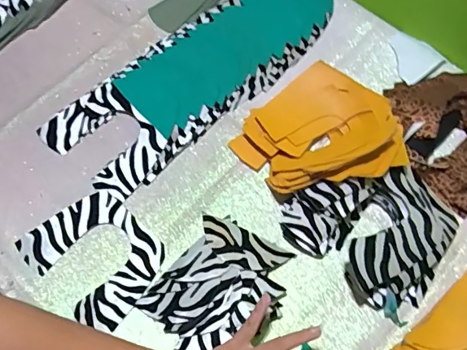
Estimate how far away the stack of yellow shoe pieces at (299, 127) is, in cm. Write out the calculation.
Endpoints: (269, 186), (386, 98)
Actual size: about 18.0 cm
Size in the image = sqrt((386 - 269)^2 + (186 - 98)^2) = 146 px
Focal length: about 450 px
Depth = focal length * actual size / size in the image = 450 * 18.0 / 146 = 55.5 cm
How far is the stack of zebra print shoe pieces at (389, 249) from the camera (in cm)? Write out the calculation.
Endpoints: (291, 196), (417, 307)
Actual size: about 18.7 cm
Size in the image = sqrt((417 - 291)^2 + (307 - 196)^2) = 168 px
Depth = focal length * actual size / size in the image = 450 * 18.7 / 168 = 50.1 cm
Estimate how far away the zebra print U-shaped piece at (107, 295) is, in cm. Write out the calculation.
Endpoints: (26, 233), (117, 326)
Actual size: about 15.1 cm
Size in the image = sqrt((117 - 26)^2 + (326 - 233)^2) = 130 px
Depth = focal length * actual size / size in the image = 450 * 15.1 / 130 = 52.3 cm
